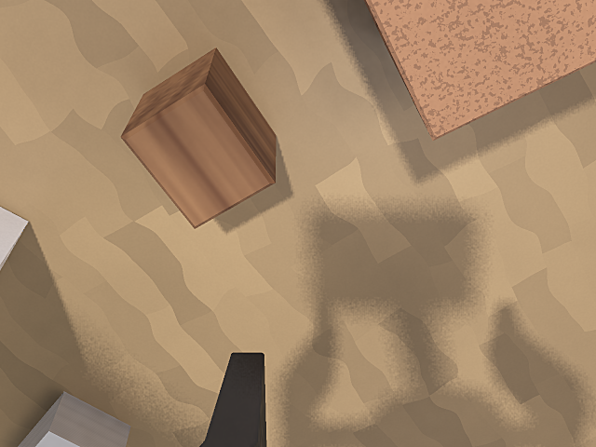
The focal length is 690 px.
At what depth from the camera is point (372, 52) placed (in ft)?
0.677

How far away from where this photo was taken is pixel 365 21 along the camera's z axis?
20.2 centimetres

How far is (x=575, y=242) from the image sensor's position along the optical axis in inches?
9.47

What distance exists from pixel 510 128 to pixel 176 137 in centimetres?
10.7

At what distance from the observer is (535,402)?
0.277 m

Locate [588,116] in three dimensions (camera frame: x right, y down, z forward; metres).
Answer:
(0.092, -0.034, 0.218)

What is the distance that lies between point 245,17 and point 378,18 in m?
0.084

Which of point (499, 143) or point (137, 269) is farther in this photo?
point (137, 269)

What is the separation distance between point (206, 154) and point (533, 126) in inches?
4.19

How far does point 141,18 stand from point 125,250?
8.0cm

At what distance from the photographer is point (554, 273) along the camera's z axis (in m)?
0.247

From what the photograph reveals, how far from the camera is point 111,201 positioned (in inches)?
9.02

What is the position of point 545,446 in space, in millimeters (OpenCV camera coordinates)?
(104, 94, 290)

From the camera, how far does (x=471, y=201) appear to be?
23.2 cm

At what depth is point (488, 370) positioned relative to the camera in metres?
0.268

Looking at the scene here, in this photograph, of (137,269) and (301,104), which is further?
(137,269)

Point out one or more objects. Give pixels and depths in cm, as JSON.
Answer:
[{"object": "block", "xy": [203, 140], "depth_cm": 18.0}]
